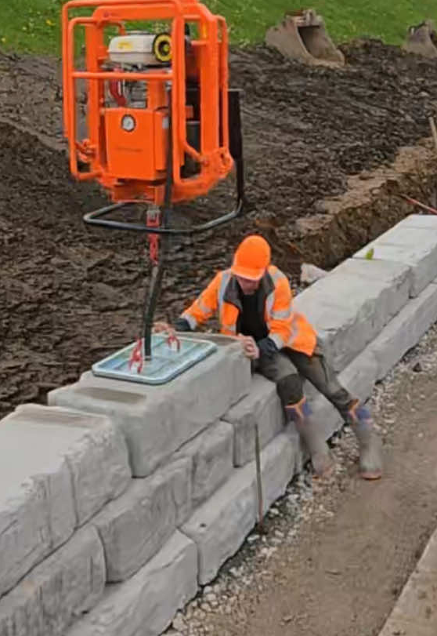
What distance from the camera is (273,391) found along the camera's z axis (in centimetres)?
623

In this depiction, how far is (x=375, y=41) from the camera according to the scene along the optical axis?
2028 centimetres

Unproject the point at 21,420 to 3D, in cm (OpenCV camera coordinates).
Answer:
(-91, 47, 481)

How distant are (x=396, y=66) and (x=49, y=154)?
34.6 feet

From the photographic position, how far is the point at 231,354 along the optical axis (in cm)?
577

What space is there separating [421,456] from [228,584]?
2.14 m

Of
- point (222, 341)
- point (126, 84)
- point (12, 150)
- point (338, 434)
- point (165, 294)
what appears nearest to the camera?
point (126, 84)

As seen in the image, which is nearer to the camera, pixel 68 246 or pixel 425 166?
pixel 68 246

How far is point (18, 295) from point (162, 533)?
3304mm

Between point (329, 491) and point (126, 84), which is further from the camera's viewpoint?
point (329, 491)

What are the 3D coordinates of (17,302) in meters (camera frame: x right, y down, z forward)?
(-1.51, -0.12, 7.75)

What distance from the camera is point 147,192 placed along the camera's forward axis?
5139mm

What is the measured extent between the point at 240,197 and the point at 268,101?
1001 centimetres

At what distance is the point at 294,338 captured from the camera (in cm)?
635

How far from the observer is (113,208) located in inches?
215

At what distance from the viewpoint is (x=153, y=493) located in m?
4.89

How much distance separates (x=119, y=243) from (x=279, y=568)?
14.1ft

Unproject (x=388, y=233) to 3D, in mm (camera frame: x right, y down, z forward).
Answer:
(1717, -853, 10357)

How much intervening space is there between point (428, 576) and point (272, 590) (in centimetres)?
82

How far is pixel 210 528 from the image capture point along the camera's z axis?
5353 millimetres

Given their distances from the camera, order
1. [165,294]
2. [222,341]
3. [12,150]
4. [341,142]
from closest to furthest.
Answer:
[222,341], [165,294], [12,150], [341,142]

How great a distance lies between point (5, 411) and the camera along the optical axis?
256 inches

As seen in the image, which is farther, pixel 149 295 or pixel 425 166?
pixel 425 166
